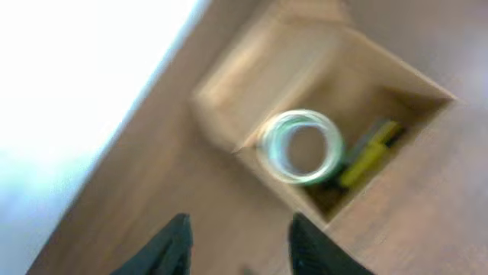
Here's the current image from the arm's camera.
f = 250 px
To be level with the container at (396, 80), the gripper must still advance 25 cm.
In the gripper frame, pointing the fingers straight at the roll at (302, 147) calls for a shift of 9 cm to the right and 12 cm down.
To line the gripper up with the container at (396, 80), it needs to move 20 cm to the right.
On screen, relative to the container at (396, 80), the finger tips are lower.
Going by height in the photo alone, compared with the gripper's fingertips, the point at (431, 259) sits lower.
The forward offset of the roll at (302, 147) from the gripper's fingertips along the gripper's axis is 28 cm.
